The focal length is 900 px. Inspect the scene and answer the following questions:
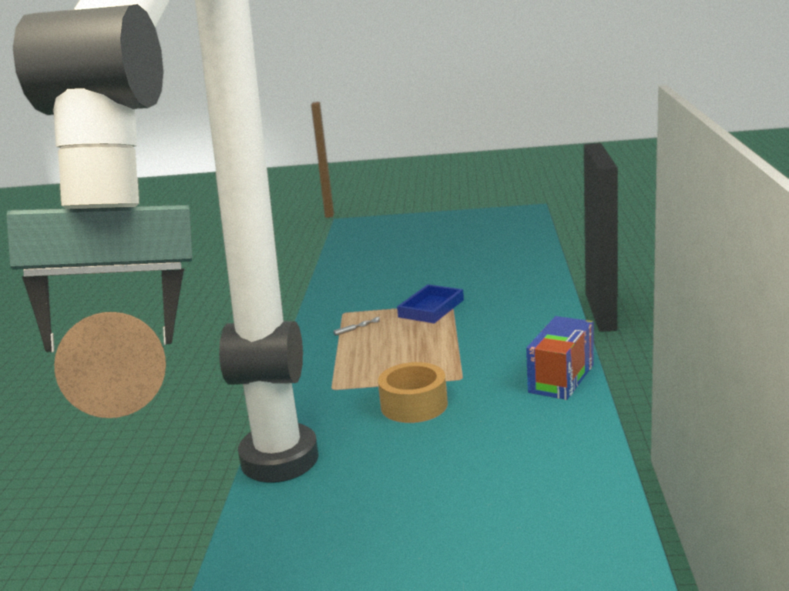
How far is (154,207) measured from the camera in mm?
753

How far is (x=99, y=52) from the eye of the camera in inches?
27.50

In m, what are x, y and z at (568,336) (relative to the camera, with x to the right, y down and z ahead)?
(0.262, 0.062, 1.362)

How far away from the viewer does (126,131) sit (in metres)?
0.736

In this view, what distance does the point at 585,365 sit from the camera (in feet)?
4.578

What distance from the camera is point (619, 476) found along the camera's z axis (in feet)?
3.779

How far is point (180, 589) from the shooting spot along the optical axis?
2.204 metres

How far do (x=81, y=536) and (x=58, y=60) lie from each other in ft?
6.605

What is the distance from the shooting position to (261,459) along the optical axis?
120.2cm

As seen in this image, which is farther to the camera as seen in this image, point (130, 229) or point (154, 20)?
point (154, 20)

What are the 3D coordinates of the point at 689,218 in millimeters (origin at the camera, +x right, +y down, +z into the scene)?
(622, -163, 1901)

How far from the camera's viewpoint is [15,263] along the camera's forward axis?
729mm

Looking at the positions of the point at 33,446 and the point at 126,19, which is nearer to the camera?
the point at 126,19

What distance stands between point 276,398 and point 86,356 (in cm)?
45.0

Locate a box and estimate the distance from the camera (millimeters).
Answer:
[560,357], 1318 millimeters

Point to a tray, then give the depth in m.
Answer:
(430, 303), 1.717 m

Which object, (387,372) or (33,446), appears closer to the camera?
(387,372)

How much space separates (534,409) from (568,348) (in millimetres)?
101

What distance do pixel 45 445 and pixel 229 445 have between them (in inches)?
24.53
